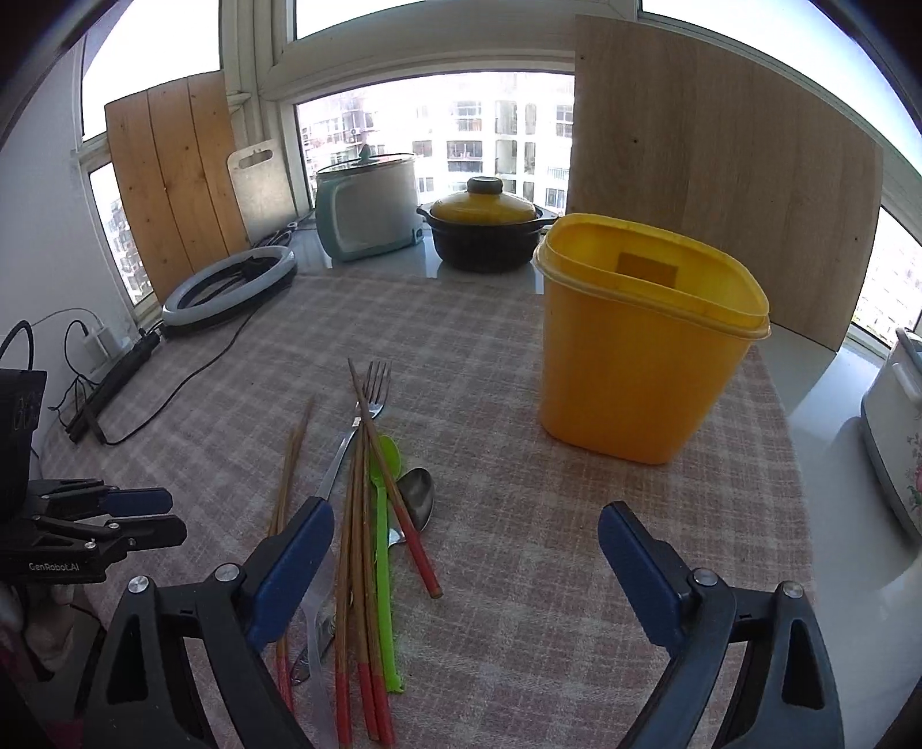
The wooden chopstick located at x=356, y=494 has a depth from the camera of 224 millimeters.
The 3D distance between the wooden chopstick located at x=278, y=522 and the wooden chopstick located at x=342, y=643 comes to 96 millimeters.
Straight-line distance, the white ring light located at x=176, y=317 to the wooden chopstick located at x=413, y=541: 474 millimeters.
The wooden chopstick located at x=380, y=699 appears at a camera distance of 134 millimeters.
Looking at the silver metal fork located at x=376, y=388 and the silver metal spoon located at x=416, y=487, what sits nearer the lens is the silver metal spoon.
